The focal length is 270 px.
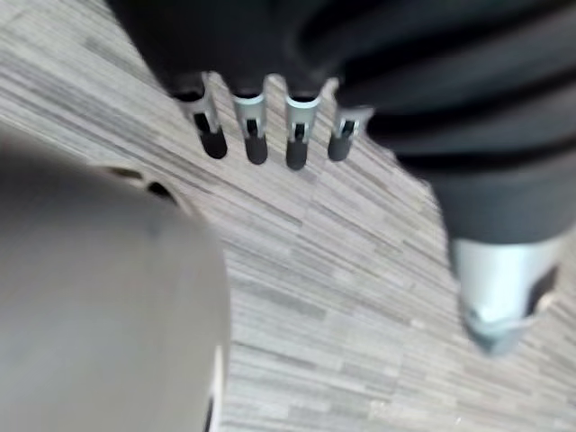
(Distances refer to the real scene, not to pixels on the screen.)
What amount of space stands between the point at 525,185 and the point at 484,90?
4.7cm

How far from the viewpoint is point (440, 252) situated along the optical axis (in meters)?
0.890

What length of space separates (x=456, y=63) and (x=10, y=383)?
0.180m

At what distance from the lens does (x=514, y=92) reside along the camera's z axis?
93 millimetres

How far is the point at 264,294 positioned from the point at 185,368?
472mm

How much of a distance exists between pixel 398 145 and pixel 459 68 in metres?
0.038

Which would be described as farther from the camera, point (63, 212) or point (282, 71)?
point (63, 212)

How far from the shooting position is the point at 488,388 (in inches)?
36.76

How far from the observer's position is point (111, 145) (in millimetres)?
511

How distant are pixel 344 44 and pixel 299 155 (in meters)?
0.125

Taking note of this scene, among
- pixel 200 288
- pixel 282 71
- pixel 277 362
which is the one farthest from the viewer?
pixel 277 362

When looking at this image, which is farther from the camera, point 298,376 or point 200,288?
point 298,376

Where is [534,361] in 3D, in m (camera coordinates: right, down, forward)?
(0.962, 0.545, 1.080)

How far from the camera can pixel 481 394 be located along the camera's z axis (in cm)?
91.4

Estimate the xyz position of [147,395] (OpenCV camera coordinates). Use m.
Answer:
(-0.069, 0.080, 0.128)

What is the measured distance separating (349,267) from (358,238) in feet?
0.277

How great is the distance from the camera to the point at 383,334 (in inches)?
29.81

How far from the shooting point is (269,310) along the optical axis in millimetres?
618

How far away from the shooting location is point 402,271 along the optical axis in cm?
81.0

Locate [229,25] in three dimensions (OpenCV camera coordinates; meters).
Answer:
(-0.017, -0.052, 0.070)

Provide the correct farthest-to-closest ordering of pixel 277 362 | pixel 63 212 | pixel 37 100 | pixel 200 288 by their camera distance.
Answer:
1. pixel 277 362
2. pixel 37 100
3. pixel 200 288
4. pixel 63 212

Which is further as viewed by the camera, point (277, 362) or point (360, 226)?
point (360, 226)

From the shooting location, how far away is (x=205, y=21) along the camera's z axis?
2.57 inches
